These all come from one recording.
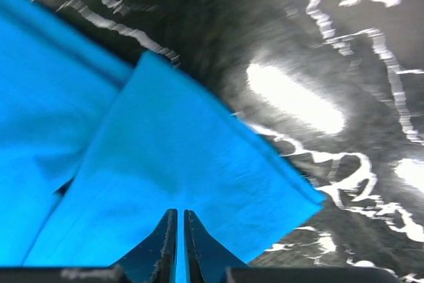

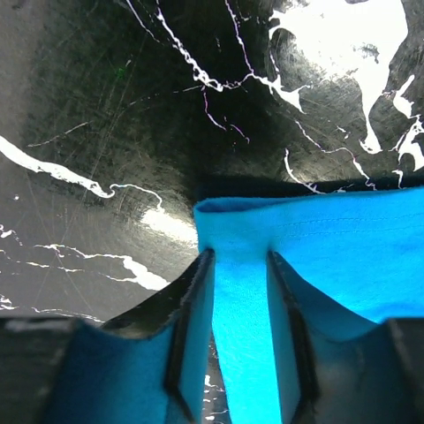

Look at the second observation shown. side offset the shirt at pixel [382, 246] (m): 0.06 right
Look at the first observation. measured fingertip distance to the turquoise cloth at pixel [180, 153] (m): 0.03
